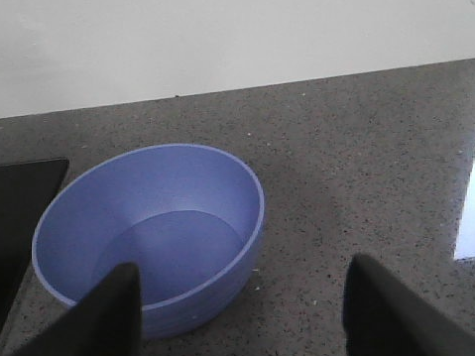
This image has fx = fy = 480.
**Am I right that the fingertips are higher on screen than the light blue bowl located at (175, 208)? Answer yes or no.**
no

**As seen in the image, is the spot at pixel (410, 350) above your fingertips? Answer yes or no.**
no

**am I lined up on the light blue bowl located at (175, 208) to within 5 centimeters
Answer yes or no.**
no

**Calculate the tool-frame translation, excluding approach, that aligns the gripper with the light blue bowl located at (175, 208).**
left: 5.5 centimeters and down: 10.5 centimeters

